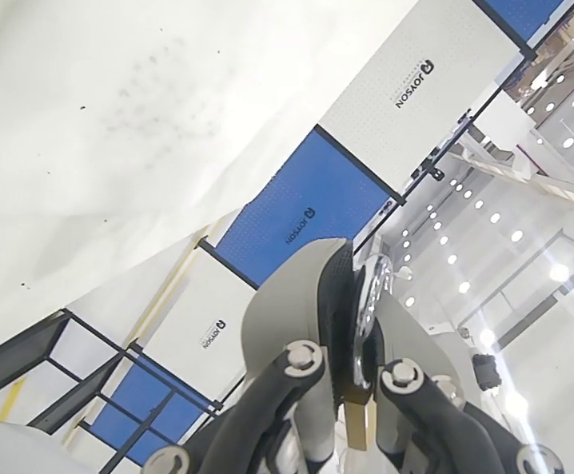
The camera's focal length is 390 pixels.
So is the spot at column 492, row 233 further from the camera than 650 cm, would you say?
Yes
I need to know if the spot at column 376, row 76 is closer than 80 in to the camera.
No
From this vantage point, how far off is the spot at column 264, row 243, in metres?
3.663 m
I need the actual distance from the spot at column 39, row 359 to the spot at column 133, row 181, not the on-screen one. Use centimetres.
253.4 cm
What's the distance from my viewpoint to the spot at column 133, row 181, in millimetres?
293 mm
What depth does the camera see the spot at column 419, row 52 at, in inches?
111.6 in
